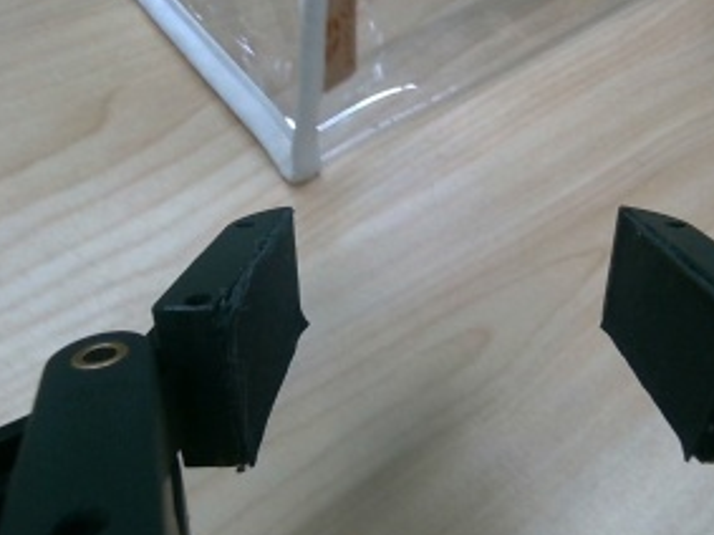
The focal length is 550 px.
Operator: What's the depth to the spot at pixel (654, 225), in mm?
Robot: That's 90 mm.
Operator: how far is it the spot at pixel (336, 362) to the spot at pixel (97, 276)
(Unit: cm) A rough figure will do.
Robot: Looks like 7 cm.
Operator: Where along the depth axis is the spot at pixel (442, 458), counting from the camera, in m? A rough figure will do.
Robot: The camera is 0.14 m from the spot at pixel (442, 458).
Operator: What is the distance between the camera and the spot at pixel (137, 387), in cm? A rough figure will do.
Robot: Approximately 7 cm.
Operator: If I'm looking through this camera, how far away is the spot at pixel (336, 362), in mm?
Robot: Roughly 151 mm from the viewpoint.
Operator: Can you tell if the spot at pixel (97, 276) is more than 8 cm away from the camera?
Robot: yes
